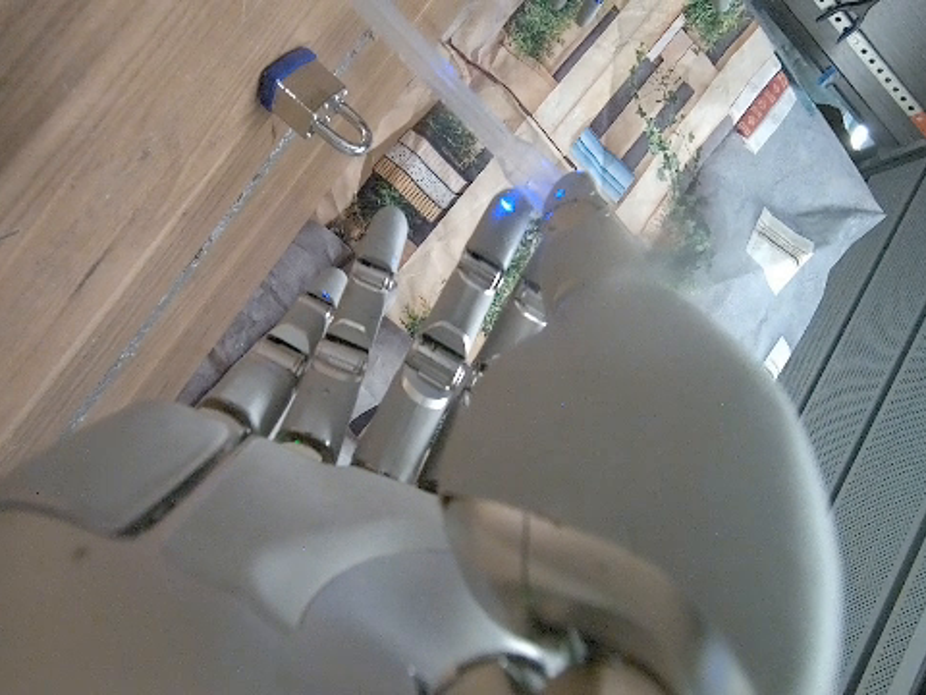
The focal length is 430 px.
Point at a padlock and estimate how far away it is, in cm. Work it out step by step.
Pixel: (303, 93)
Edges: (294, 130), (342, 85)
Span in pixels = sqrt((342 - 294)^2 + (130 - 85)^2) = 66 px
Actual span: about 4.8 cm
Distance = focal length * actual span / span in pixels = 430 * 4.8 / 66 = 31.3 cm
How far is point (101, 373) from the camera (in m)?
0.34
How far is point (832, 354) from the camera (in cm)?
152.2
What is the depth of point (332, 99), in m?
0.30
